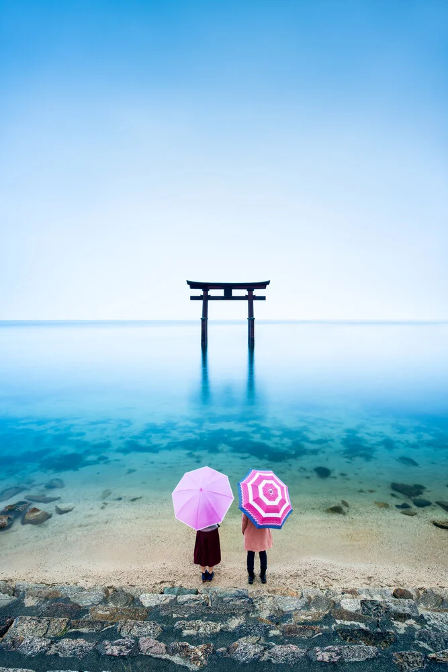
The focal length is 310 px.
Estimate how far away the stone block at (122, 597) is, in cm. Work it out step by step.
Edge pixels: (107, 598), (133, 598)
Real size ≈ 29.6 cm
Size in pixels = 133 − 107 = 26 px
Depth = focal length × real size ÷ size in pixels = 310 × 29.6 ÷ 26 = 352.9 cm
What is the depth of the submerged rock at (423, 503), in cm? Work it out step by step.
Edge pixels: (412, 502), (431, 503)
Real size ≈ 37.9 cm
Size in pixels = √((431 − 412)² + (503 − 502)²) = 19 px
Depth = focal length × real size ÷ size in pixels = 310 × 37.9 ÷ 19 = 618.4 cm
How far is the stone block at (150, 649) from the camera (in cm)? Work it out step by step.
Edge pixels: (138, 644), (166, 651)
Real size ≈ 26.7 cm
Size in pixels = √((166 − 138)² + (651 − 644)²) = 29 px
Depth = focal length × real size ÷ size in pixels = 310 × 26.7 ÷ 29 = 285.4 cm
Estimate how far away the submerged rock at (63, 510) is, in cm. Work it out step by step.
Edge pixels: (54, 508), (72, 510)
Real size ≈ 35.5 cm
Size in pixels = √((72 − 54)² + (510 − 508)²) = 18 px
Depth = focal length × real size ÷ size in pixels = 310 × 35.5 ÷ 18 = 611.4 cm
